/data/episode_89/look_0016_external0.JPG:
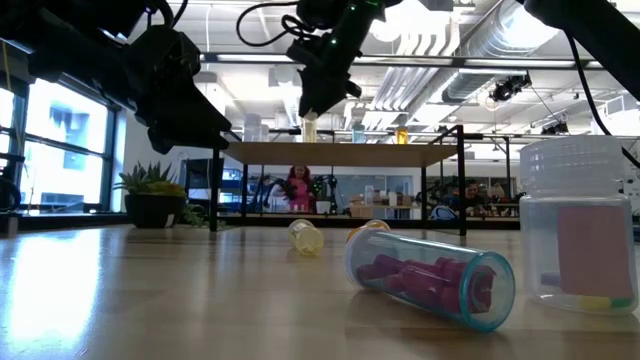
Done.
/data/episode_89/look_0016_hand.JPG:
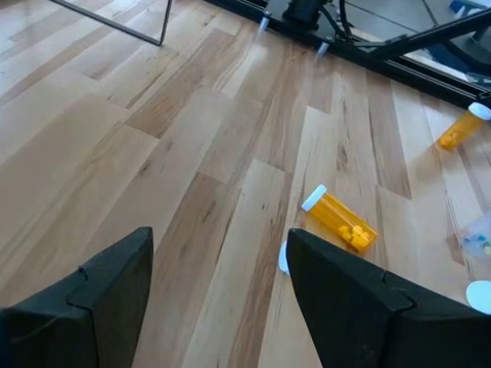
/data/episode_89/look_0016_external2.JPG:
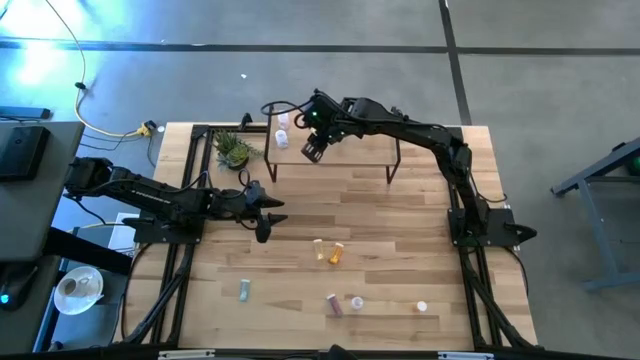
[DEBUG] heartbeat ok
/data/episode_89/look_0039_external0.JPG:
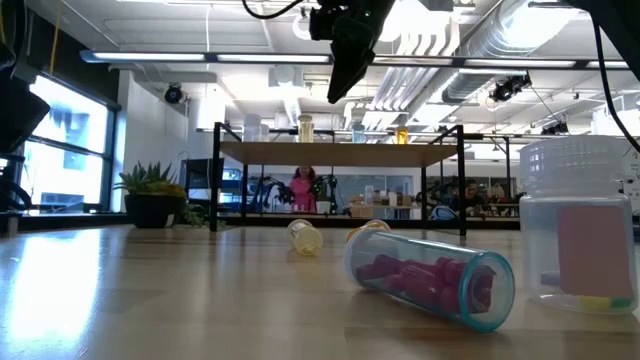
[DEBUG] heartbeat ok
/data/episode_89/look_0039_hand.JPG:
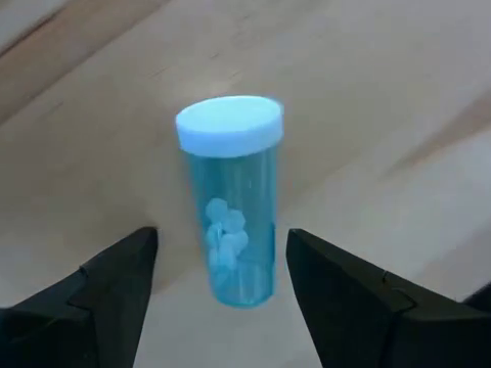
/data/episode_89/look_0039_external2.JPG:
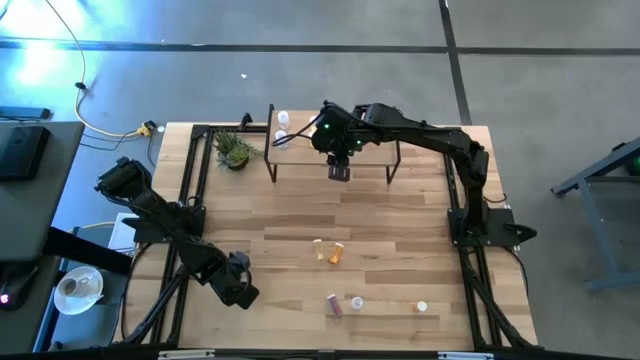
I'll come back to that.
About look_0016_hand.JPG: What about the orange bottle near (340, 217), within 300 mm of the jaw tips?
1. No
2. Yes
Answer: 2.
